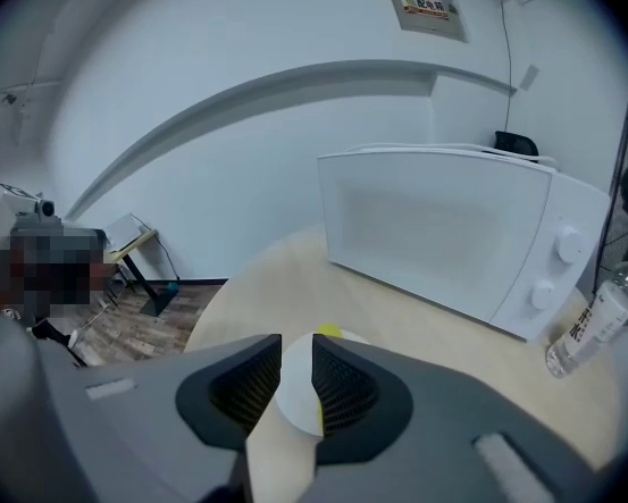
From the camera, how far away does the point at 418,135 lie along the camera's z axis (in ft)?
2.842

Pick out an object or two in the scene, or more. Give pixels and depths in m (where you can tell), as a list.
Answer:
- white plate (296, 395): 0.186 m
- cob (328, 333)

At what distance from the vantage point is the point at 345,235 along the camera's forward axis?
35.6 cm

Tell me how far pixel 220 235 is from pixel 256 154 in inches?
28.65

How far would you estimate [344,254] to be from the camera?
38.5 cm

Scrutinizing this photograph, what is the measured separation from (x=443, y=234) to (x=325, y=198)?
226mm

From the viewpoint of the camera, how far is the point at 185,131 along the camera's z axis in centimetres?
88.6

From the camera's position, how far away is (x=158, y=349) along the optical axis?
3.206 feet

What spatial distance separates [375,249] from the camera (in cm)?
31.9

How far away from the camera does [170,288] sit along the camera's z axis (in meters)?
1.574

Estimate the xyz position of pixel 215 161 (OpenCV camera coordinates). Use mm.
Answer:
(-687, -639, 1012)

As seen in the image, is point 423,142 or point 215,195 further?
point 215,195

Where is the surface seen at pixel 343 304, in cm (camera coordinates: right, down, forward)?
(5.9, 10.4, 32.6)

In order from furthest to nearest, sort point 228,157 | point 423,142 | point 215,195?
point 215,195, point 228,157, point 423,142

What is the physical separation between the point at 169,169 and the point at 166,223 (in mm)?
527

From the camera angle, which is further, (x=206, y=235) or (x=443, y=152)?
(x=206, y=235)

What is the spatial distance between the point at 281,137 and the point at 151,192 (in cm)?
129.0

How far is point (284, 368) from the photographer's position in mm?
220
